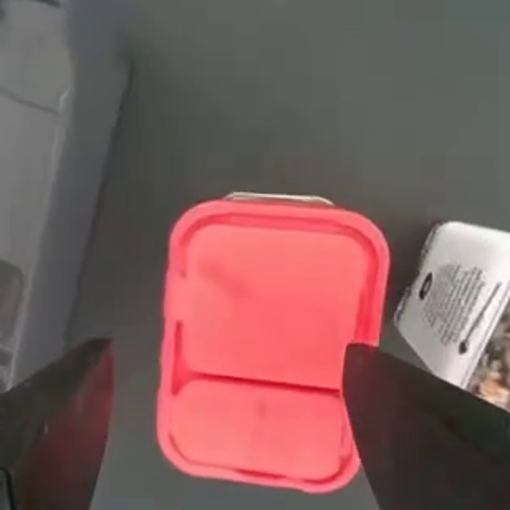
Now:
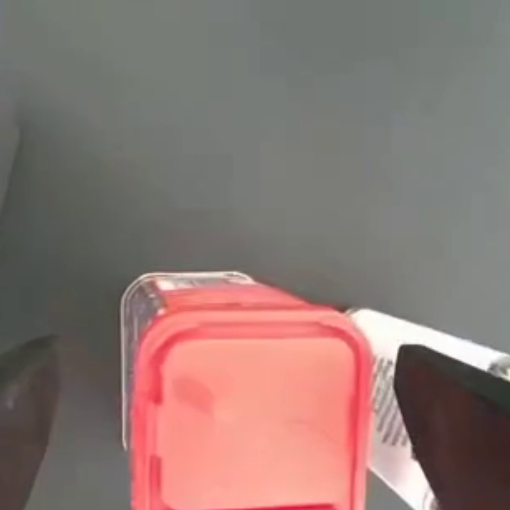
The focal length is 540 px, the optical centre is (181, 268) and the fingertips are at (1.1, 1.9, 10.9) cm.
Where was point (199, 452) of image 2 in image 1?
[217, 323]
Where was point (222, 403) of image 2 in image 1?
[240, 283]
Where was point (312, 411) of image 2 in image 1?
[323, 301]
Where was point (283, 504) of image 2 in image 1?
[289, 381]
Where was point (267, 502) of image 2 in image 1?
[274, 377]
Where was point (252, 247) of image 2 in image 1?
[358, 171]
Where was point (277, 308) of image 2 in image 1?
[299, 206]
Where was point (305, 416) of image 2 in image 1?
[316, 305]
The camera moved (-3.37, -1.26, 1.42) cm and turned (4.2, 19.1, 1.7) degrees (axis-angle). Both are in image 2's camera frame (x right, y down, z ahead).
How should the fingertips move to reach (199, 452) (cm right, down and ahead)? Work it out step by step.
Match in image 1: (217, 323)
Lens distortion: small
Without the rotation = (217, 323) rotated by (-4.2, -19.1, -1.7) degrees = (35, 368)
Shift in x = 35 - 199 = -164 px
Pixels from centre = 35 - 181 = -146 px
Depth = (focal length * move right - pixels from centre * move ahead) / shift = (540 * (-3.37) - (-146) * 1.42) / (-164) = (-1819.8 - (-207.32)) / (-164) = -1612.48 / (-164) = 9.8 cm
Right of the camera = (x - centre x) * depth / focal length = (199 - 181) * 9.8 / 540 = 0.3 cm
Down from the camera = (y - centre y) * depth / focal length = (452 - 268) * 9.8 / 540 = 3.3 cm
Offset = (right, down, depth) - fingertips = (0.3, 3.3, 9.8) - (1.1, 1.9, 10.9) = (-0.8, 1.4, -1.1) cm
Is that point where the fingertips would close? maybe
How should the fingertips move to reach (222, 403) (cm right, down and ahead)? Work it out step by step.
Match in image 1: (240, 283)
Lens distortion: small
Without the rotation = (240, 283) rotated by (-4.2, -19.1, -1.7) degrees = (59, 325)
Shift in x = 59 - 222 = -163 px
Pixels from centre = 59 - 181 = -122 px
Depth = (focal length * move right - pixels from centre * move ahead) / shift = (540 * (-3.37) - (-122) * 1.42) / (-163) = (-1819.8 - (-173.24)) / (-163) = -1646.56 / (-163) = 10.1 cm
Right of the camera = (x - centre x) * depth / focal length = (222 - 181) * 10.1 / 540 = 0.8 cm
Down from the camera = (y - centre y) * depth / focal length = (403 - 268) * 10.1 / 540 = 2.5 cm
Offset = (right, down, depth) - fingertips = (0.8, 2.5, 10.1) - (1.1, 1.9, 10.9) = (-0.3, 0.6, -0.8) cm
Is that point where the fingertips would close? yes
